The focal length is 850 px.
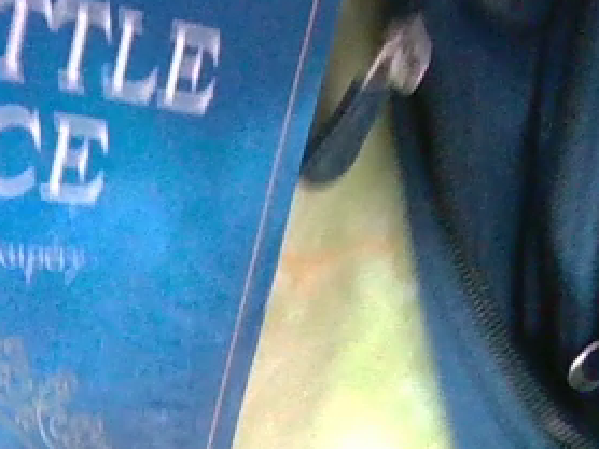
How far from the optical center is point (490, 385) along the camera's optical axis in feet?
0.68

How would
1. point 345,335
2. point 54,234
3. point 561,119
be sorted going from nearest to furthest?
1. point 54,234
2. point 561,119
3. point 345,335

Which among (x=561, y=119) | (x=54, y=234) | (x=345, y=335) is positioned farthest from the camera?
(x=345, y=335)

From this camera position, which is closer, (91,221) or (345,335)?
(91,221)

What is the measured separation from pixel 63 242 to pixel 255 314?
45mm

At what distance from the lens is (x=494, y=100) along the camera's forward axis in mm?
182

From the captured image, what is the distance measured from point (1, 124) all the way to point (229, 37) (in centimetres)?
4.4

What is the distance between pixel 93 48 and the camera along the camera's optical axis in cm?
13.7

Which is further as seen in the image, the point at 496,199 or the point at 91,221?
the point at 496,199

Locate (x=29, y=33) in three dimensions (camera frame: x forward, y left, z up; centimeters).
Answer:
(13.0, 4.3, 3.0)

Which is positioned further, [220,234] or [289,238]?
[289,238]

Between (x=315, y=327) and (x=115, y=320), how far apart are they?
0.216ft

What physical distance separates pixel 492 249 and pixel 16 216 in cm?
10.7

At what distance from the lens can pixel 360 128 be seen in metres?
0.18

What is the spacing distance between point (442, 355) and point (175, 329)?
0.08 m

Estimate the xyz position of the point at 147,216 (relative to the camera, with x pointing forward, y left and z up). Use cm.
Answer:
(15.2, 2.8, 0.1)

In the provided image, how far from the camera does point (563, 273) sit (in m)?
0.20

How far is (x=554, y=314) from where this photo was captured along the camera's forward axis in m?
0.21

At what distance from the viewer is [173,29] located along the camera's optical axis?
0.472 feet

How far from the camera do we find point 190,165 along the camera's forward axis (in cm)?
15.4

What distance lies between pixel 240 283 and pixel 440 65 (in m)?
0.06

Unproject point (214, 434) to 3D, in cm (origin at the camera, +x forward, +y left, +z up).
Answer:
(17.5, 1.8, -4.3)

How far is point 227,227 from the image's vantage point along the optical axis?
0.16m
